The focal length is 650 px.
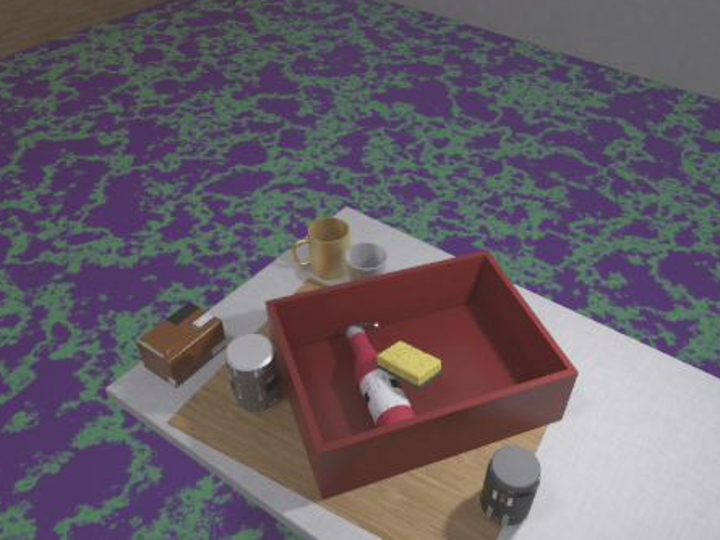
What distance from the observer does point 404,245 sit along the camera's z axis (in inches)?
53.16

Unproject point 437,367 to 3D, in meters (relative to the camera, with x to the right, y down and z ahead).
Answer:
(0.118, 0.149, 0.988)

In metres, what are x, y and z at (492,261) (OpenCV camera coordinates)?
(0.232, -0.014, 1.127)

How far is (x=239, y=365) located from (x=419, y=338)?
1.101 ft

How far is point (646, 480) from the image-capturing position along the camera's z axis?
0.935 metres

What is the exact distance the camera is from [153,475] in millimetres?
1766

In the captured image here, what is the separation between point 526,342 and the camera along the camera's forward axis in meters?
1.059

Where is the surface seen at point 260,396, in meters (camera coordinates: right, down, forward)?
(-0.152, 0.195, 1.011)

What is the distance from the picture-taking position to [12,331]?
216.3 centimetres

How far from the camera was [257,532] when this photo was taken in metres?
1.639

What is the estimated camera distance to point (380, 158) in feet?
9.659

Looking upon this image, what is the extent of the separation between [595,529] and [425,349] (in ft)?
1.316

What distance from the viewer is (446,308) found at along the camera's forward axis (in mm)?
1203

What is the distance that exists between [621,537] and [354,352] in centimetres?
49.3

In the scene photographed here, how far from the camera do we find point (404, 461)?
3.058 feet
